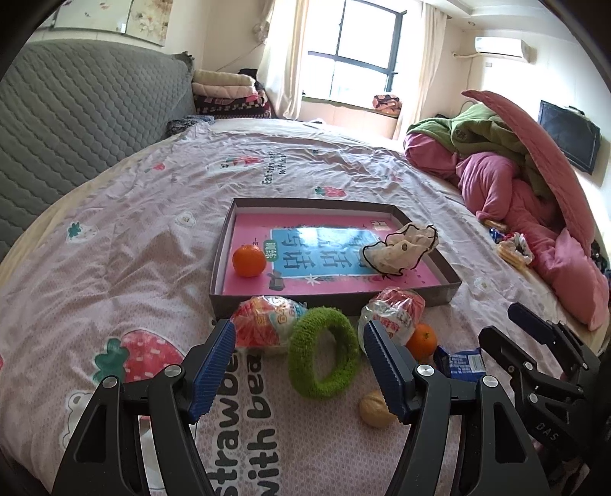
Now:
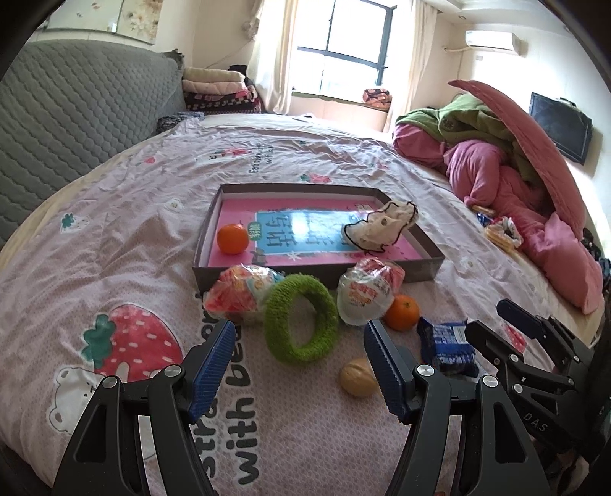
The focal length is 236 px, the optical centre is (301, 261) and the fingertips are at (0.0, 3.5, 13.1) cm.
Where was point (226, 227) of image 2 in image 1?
[242, 249]
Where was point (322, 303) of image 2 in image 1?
[344, 336]
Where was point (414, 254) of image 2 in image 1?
[432, 278]
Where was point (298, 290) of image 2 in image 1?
[323, 327]
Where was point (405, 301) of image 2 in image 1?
[424, 331]
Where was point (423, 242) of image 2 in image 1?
[442, 267]
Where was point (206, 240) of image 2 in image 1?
[221, 261]
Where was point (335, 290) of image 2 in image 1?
[355, 320]
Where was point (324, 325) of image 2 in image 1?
[345, 358]
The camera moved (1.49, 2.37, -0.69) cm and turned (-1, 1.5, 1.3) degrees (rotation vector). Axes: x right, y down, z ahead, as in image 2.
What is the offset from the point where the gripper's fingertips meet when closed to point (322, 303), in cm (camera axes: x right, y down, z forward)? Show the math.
In image 1: (344, 336)
Lens distortion: too large to triangulate
Estimated depth ≈ 20.7 cm
Right of the camera = (x - centre x) * depth / focal length = (322 - 301) * 20.7 / 236 = 1.8 cm
Down from the camera = (y - centre y) * depth / focal length = (303 - 261) * 20.7 / 236 = 3.7 cm
Offset = (right, down, depth) - fingertips = (1.8, 3.7, 20.7) - (0.0, 3.5, 13.1) = (1.8, 0.2, 7.6) cm
Between the fingers? no
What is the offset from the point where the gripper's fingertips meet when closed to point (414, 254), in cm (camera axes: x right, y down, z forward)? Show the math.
In image 1: (432, 278)
Lens distortion: too large to triangulate
Estimated depth ≈ 31.7 cm
Right of the camera ≈ 16.4 cm
Down from the camera ≈ -1.1 cm
Offset = (right, down, depth) - fingertips = (16.4, -1.1, 31.7) - (0.0, 3.5, 13.1) = (16.4, -4.6, 18.6) cm
Between the fingers? no
